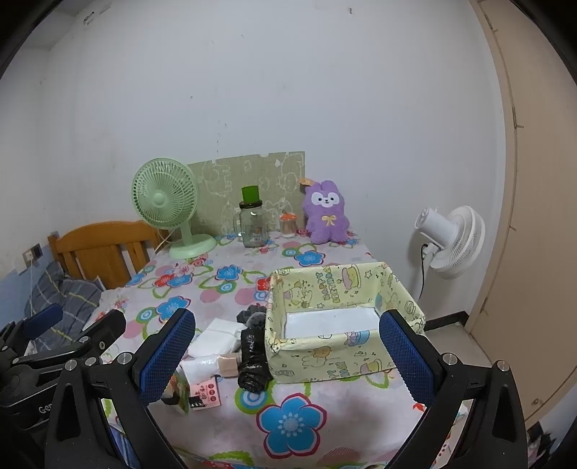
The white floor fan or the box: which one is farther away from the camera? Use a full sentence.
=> Of the white floor fan and the box, the one farther from the camera is the white floor fan.
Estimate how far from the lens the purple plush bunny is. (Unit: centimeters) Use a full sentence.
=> The z-distance from the camera to the purple plush bunny is 67.9 cm.
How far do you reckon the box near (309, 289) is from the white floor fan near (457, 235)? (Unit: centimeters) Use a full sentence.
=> A string stretched from the box near (309, 289) to the white floor fan near (457, 235) would measure 62.5 cm.
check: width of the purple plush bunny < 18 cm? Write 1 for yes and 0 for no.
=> 1
